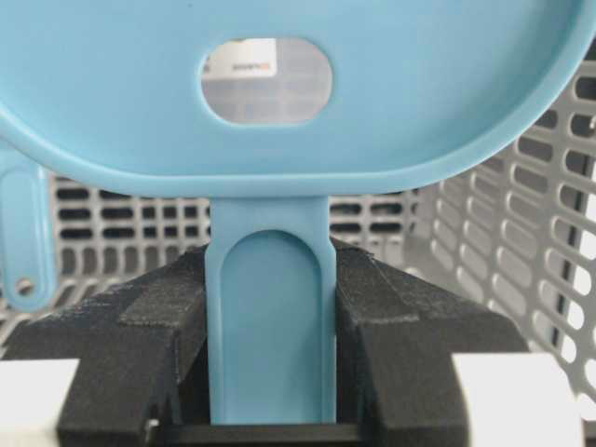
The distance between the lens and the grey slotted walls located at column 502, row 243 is 32 cm.
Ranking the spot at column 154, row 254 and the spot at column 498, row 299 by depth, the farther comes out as the spot at column 154, row 254.
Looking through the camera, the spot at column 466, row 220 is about 36 cm away.
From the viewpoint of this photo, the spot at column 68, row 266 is 42 cm away.
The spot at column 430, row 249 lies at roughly 40 cm from the camera.
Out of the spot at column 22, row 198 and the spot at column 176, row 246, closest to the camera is the spot at column 22, row 198.
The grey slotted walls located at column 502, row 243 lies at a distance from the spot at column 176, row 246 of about 22 cm.
